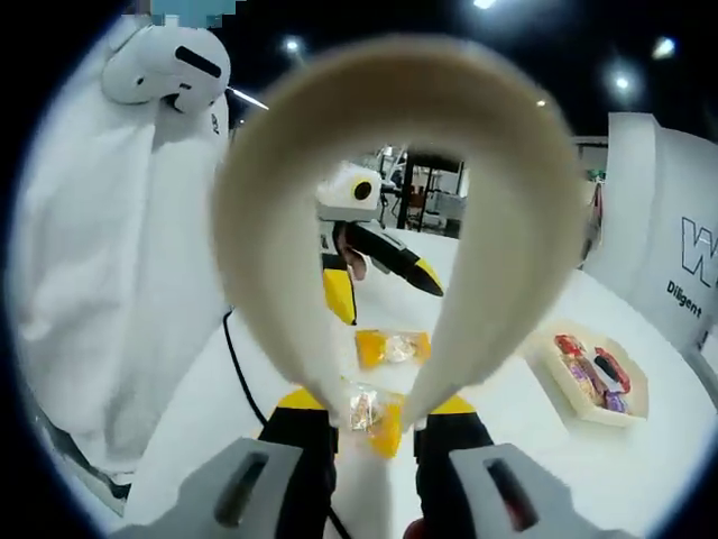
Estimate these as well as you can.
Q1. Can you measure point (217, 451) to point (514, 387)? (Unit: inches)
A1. approx. 10.0 inches

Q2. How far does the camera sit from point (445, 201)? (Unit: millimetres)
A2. approx. 3548 millimetres

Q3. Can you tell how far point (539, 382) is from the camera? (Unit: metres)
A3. approx. 0.191 metres

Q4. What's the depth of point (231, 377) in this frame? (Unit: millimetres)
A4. approx. 154 millimetres

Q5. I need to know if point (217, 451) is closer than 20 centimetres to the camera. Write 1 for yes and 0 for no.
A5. 1

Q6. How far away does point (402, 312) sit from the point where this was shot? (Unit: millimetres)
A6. approx. 287 millimetres

